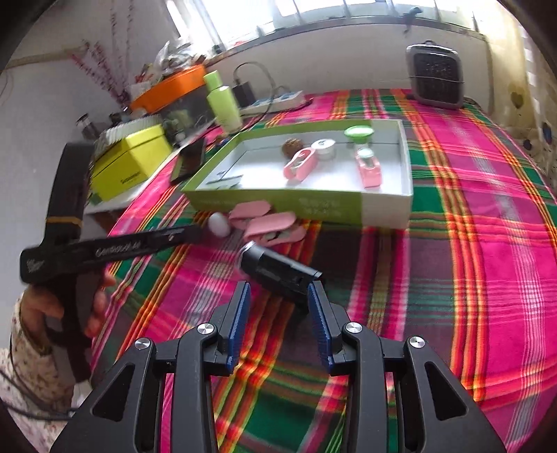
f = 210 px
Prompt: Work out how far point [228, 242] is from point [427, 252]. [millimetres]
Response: 177 mm

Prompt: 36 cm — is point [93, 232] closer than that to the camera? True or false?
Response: False

